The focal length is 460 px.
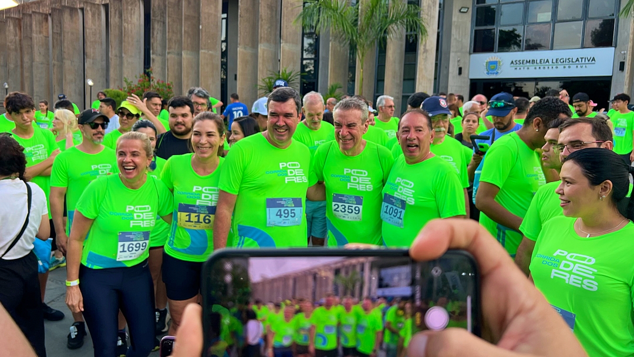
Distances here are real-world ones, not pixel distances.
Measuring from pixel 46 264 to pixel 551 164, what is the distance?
3.76 metres

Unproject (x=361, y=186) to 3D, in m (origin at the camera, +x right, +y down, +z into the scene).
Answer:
(0.35, 0.06, 3.56)

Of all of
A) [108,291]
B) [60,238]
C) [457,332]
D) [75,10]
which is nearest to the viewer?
[457,332]

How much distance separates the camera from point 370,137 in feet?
18.6

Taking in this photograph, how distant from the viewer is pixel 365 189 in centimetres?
355

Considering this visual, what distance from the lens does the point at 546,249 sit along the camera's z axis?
7.39 feet

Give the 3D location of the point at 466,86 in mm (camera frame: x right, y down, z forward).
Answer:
(6266, -3838, 19047)

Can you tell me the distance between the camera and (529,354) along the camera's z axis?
801 millimetres

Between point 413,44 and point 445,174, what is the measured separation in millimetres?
17494

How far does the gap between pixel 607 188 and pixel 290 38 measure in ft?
58.4

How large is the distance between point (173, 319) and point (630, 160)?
10.2 meters

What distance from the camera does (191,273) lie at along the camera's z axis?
3.52 m

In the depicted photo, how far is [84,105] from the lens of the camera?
1214 inches

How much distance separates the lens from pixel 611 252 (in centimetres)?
200

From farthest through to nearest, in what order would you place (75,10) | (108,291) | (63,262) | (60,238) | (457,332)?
(75,10), (63,262), (60,238), (108,291), (457,332)

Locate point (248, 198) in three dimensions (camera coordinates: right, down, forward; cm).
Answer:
(-50, 14, 335)

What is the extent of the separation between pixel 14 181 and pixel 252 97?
17537 millimetres

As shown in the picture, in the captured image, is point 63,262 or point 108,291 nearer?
point 108,291

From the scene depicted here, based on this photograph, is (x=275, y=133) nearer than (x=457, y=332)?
No

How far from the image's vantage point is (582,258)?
6.77 feet

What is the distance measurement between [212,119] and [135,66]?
82.9 ft

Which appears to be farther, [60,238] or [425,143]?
[60,238]

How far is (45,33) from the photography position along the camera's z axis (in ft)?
108
